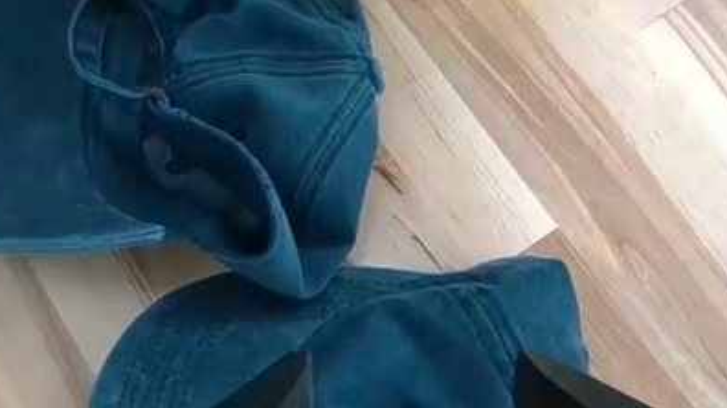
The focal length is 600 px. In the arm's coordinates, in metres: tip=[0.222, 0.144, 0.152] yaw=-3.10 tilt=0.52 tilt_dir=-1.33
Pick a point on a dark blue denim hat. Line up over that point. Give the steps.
Dark blue denim hat: at (166, 120)
Going straight down, the gripper lands at: (428, 366)
Offset right in the image ≈ -0.116 m
Offset up in the image ≈ 0.108 m
Image right, in the arm's axes = (cos(yaw), sin(yaw)) = (cos(-3.10), sin(-3.10)) = (-0.999, -0.042)
Image up, in the arm's axes = (-sin(yaw), cos(yaw)) = (0.042, -0.999)
Move = offset right × image right + offset up × image up = -0.116 × (-0.999, -0.042) + 0.108 × (0.042, -0.999) = (0.120, -0.103) m
Target = tip + move = (0.222, 0.144) + (0.120, -0.103) = (0.342, 0.041) m
Length of the move = √(0.120² + (-0.103)²) = 0.158 m
Lined up before moving (within 0.02 m)? 0.158 ≥ 0.02, so no
